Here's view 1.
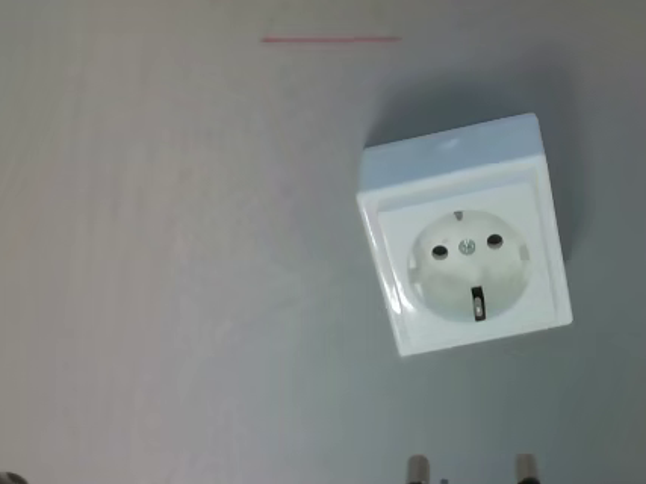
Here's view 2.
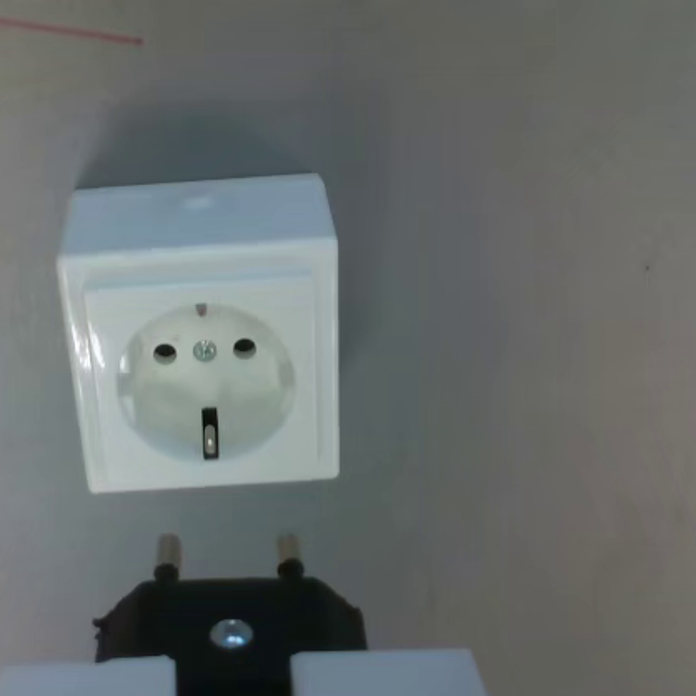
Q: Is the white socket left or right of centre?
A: left
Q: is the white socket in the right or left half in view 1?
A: right
